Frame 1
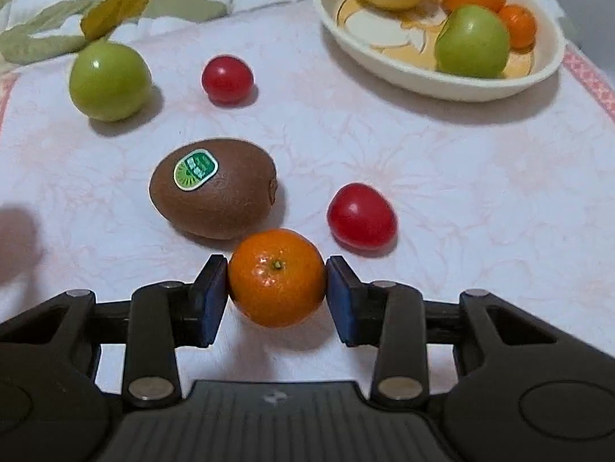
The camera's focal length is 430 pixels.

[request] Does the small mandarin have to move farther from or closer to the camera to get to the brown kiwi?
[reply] farther
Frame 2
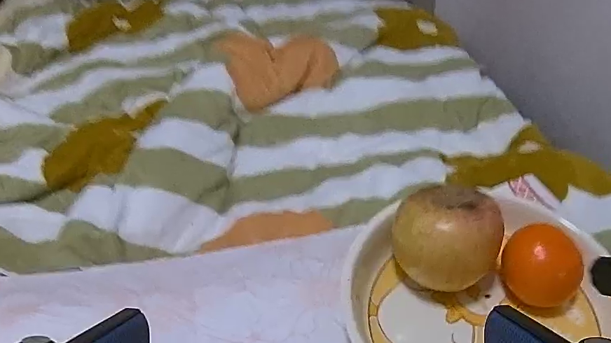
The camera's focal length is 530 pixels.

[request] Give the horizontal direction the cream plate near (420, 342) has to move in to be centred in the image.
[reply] left
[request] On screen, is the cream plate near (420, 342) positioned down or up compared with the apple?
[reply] down
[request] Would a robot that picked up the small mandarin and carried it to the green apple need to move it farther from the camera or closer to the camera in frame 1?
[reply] farther
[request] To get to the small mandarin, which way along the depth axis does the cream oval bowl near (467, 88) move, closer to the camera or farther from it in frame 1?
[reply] closer
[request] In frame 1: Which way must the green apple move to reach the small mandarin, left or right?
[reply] right
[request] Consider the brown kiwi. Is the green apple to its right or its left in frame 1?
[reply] left
